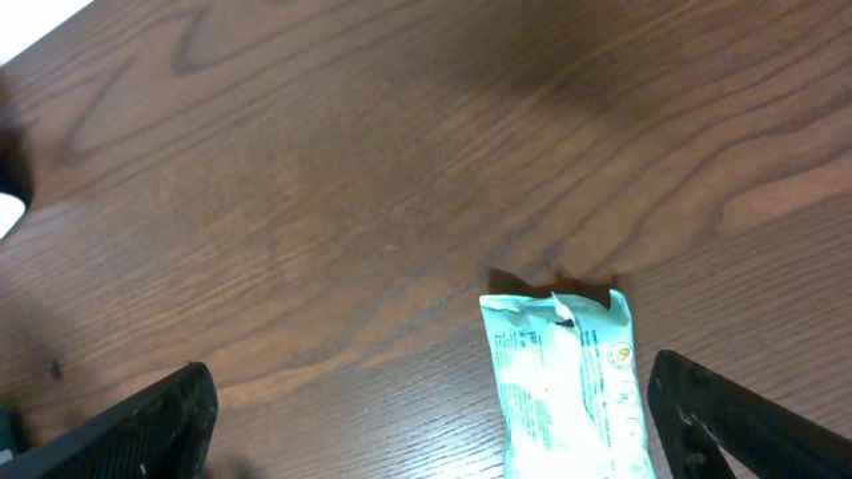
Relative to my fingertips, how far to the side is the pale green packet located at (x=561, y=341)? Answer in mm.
70 to the right
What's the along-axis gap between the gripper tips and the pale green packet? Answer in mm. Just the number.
106
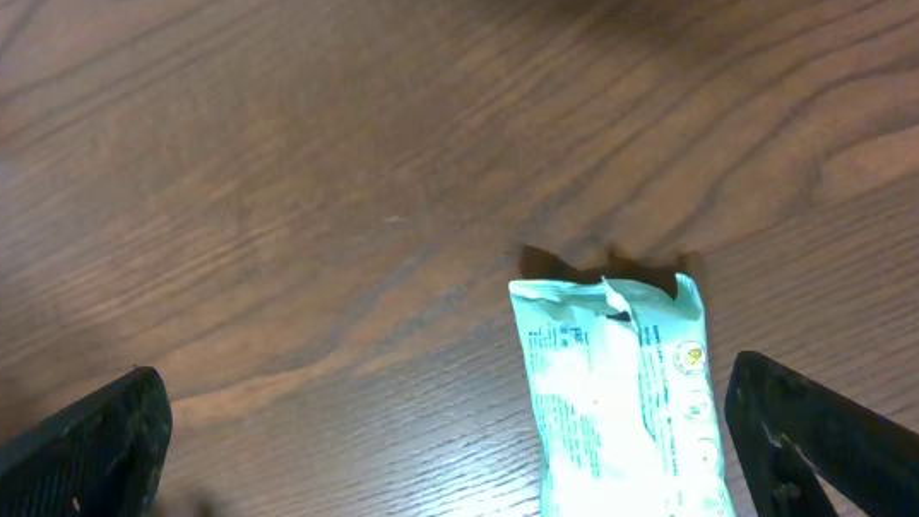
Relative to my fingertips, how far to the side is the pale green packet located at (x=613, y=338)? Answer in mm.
70 to the right
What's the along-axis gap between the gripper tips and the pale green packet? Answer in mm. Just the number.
106
